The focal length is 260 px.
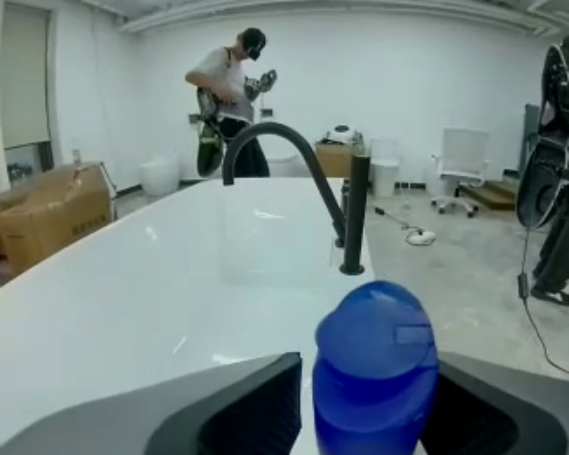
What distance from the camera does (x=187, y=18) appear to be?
3.328m

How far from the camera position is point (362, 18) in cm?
286.6

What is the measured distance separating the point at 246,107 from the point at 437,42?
2881 mm

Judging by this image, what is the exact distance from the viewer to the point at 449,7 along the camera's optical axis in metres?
2.257

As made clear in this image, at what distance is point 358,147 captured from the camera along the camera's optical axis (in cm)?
286.5

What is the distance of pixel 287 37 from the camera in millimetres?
3211

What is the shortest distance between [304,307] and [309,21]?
12.142 ft

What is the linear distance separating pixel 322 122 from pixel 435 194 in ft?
6.125

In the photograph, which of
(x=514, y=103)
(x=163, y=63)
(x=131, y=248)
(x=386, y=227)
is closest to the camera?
(x=131, y=248)

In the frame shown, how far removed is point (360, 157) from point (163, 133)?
14.855ft

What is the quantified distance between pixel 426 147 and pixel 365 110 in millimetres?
1027

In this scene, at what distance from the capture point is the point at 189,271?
1.070 meters

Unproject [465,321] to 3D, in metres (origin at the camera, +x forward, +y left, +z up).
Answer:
(1.045, -0.854, -0.478)

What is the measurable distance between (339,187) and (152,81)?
13.784ft

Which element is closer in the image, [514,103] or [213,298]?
[213,298]

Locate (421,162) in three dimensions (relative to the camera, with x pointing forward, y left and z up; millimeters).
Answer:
(3370, -1933, 949)

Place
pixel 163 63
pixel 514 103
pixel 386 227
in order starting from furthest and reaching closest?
pixel 163 63, pixel 514 103, pixel 386 227

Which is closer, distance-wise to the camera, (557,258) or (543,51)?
(557,258)

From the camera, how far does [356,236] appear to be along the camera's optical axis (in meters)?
0.403

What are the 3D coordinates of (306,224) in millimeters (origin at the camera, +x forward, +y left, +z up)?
(1229, -99, 16)

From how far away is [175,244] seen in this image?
102.7 centimetres

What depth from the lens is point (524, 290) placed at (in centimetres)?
107.8

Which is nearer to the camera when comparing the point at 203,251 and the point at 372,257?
the point at 203,251
